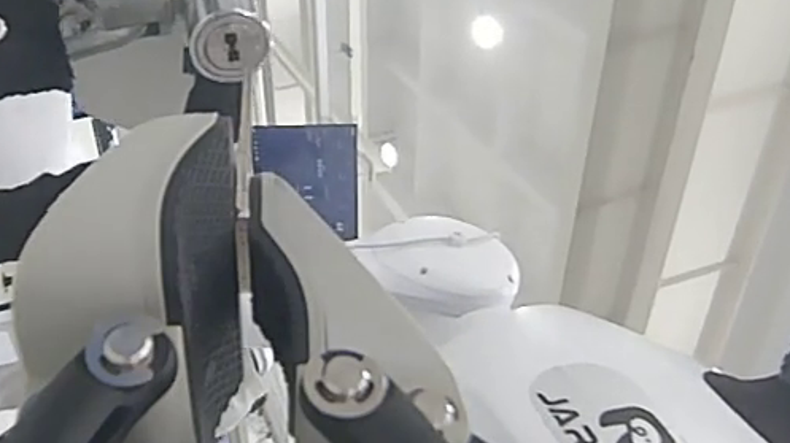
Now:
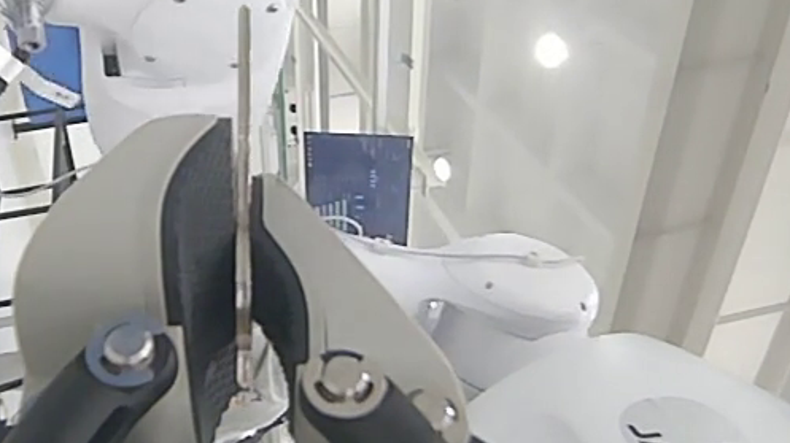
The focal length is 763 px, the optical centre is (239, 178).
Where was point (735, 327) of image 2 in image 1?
[676, 289]
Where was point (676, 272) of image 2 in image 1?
[617, 239]
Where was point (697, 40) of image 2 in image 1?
[623, 14]
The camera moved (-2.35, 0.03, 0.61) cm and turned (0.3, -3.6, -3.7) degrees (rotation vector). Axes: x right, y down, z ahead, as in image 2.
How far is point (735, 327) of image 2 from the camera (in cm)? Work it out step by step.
Same point in image 1: (676, 289)
Lens distortion: too large to triangulate
Estimated depth ≈ 535.3 cm
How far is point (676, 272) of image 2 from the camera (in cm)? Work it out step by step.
Same point in image 1: (617, 239)
Lens distortion: small
Without the rotation = (617, 239) rotated by (-0.3, 3.6, 3.7) degrees = (674, 272)
Disparity in x = 674 - 676 = -2 px, too small to triangulate
Estimated depth ≈ 562.1 cm
